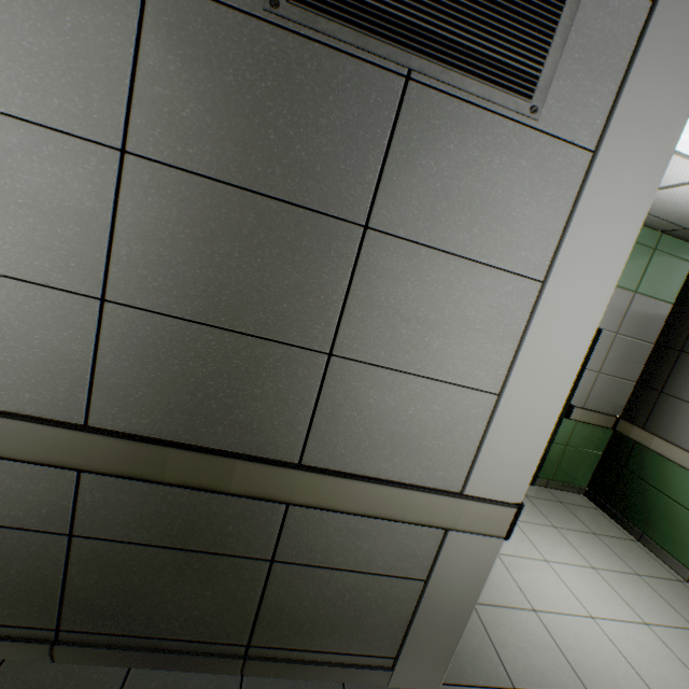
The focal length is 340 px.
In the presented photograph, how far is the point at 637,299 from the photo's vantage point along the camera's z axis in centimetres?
400

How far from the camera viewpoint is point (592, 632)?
2.44 meters

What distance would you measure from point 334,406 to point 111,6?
1.44 metres

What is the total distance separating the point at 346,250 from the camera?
1.25 meters

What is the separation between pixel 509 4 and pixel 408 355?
1205 millimetres

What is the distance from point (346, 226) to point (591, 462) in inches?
196

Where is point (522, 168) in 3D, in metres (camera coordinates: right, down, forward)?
(0.65, -0.64, 1.25)

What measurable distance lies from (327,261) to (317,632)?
1732 millimetres

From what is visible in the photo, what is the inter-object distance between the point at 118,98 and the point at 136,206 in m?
0.31

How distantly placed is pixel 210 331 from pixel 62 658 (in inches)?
63.3

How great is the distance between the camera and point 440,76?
3.75ft

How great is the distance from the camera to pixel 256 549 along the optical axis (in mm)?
1502

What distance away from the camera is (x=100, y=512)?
138 centimetres

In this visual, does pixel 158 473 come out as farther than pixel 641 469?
No

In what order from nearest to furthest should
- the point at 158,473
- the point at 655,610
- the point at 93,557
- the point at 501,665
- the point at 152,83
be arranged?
1. the point at 152,83
2. the point at 158,473
3. the point at 93,557
4. the point at 501,665
5. the point at 655,610

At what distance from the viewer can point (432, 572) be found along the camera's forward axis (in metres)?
1.62

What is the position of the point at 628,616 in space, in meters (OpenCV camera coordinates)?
(2.21, 2.12, 2.69)

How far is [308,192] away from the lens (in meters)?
1.18

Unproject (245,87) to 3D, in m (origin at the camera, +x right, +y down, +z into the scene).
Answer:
(-0.31, -0.81, 1.09)

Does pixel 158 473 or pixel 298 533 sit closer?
pixel 158 473

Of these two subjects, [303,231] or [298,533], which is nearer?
[303,231]

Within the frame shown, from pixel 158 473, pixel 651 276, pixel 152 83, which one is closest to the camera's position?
pixel 152 83

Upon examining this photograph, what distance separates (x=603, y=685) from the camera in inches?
82.0
